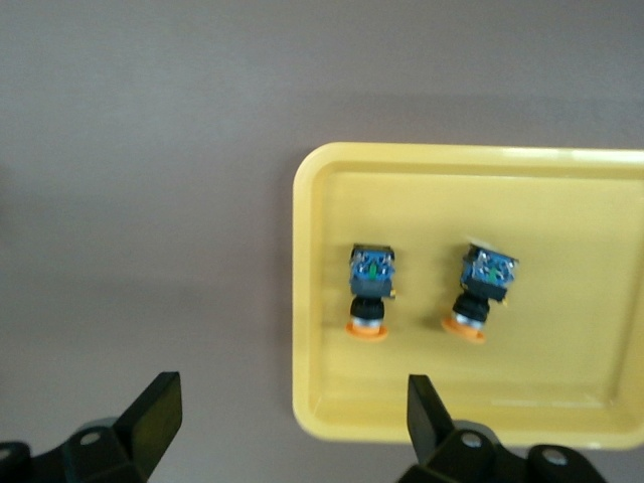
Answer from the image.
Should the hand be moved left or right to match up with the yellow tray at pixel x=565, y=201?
right

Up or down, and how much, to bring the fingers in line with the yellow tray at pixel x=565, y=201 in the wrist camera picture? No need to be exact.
up: 0.08 meters

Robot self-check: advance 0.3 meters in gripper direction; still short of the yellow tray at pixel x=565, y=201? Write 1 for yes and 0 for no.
0

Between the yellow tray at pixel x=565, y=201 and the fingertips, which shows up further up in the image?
the yellow tray at pixel x=565, y=201

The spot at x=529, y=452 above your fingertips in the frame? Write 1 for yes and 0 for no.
0

